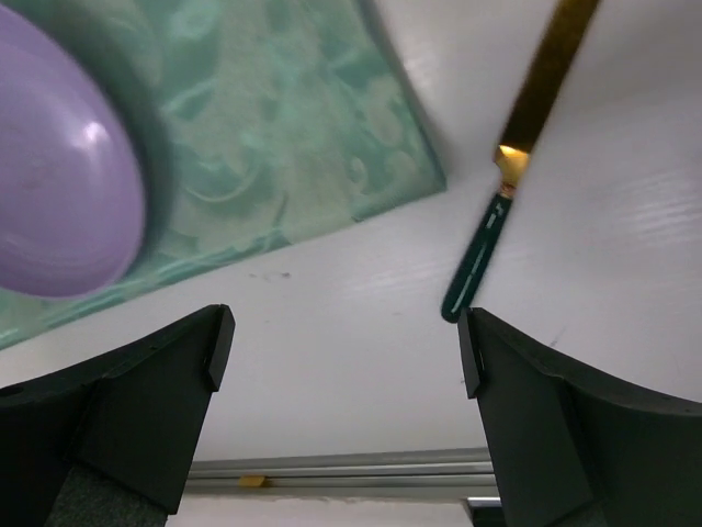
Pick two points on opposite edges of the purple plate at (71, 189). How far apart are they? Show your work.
Physical size ≈ 15.9 cm
Opposite edges: (72, 59), (72, 296)
Apparent size = 296 - 59 = 237 px
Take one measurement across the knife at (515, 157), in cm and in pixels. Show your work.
Physical size ≈ 1.6 cm
Opposite edges: (496, 149), (528, 163)
Apparent size = √((528 - 496)² + (163 - 149)²) = 35 px
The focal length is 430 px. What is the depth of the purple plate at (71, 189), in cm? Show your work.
Distance = focal length · physical size / apparent size = 430 · 15.9 / 237 = 28.8 cm
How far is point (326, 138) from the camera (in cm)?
22.5
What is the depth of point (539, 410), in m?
0.088
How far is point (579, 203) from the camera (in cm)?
20.3
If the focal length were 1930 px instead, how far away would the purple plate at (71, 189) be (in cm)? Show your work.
Distance = focal length · physical size / apparent size = 1930 · 15.9 / 237 = 129.5 cm
